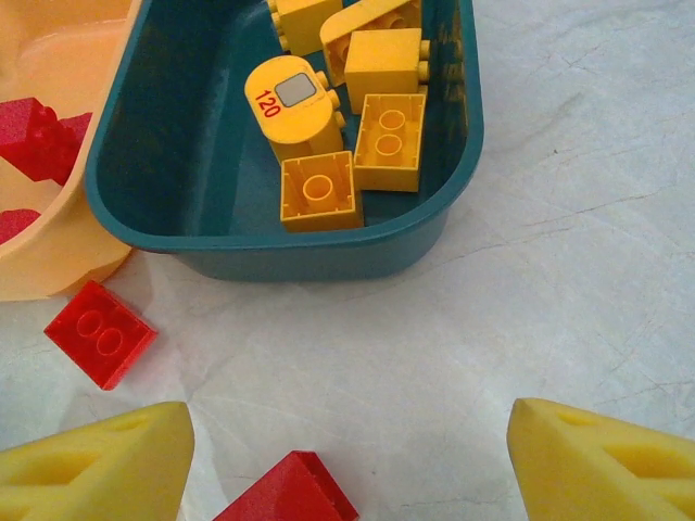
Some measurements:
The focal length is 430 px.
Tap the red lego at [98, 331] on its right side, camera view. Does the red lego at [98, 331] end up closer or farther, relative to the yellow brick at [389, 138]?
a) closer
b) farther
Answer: b)
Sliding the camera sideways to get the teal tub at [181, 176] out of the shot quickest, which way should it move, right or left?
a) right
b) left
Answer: a)
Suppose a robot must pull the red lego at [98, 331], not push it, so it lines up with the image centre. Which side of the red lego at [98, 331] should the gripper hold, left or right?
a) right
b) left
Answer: a)
